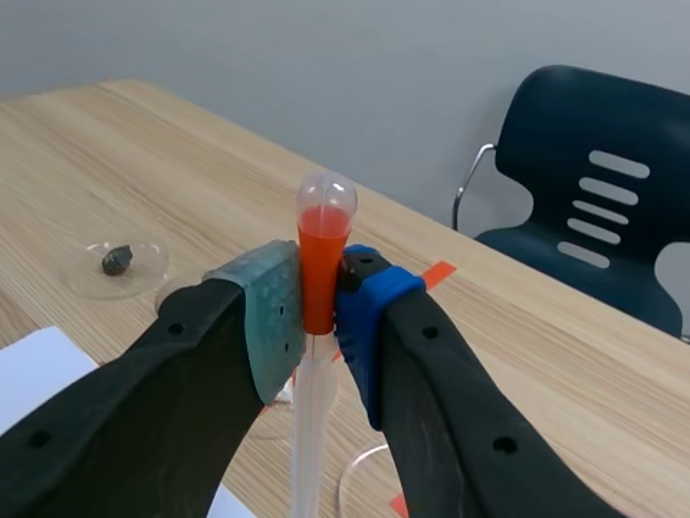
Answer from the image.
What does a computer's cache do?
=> It keeps frequently used data close at hand so it can be accessed faster.
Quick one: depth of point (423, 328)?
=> About 8.8 centimeters.
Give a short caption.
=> Robot gripper holding a pipette over a table
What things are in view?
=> Pipette, gripper, clear dishes, dark rock, paper, table, chair
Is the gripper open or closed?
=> Closed around a pipette
